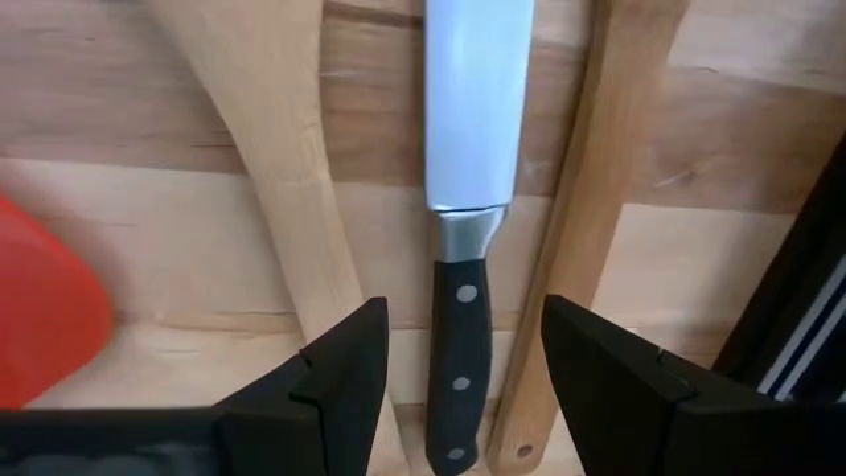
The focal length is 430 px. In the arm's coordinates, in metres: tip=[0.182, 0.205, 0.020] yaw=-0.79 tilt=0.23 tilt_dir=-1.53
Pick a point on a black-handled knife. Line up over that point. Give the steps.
Black-handled knife: at (461, 265)
Spot straight below the gripper: (452, 258)
Offset right in the picture ≈ 0.003 m
Offset up in the picture ≈ -0.003 m
Picture right, in the arm's axes = (cos(yaw), sin(yaw)) = (cos(-0.79), sin(-0.79)) = (0.704, -0.710)
Picture up, in the arm's axes = (-sin(yaw), cos(yaw)) = (0.710, 0.704)
Move = offset right × picture right + offset up × picture up = 0.003 × (0.704, -0.710) + (-0.003) × (0.710, 0.704) = (0.000, -0.004) m
New position = tip + move = (0.182, 0.205) + (0.000, -0.004) = (0.182, 0.201) m
Distance to move = √(0.000² + (-0.004)²) = 0.004 m
Lined up before the move (within 0.02 m)? 0.004 < 0.02, so yes
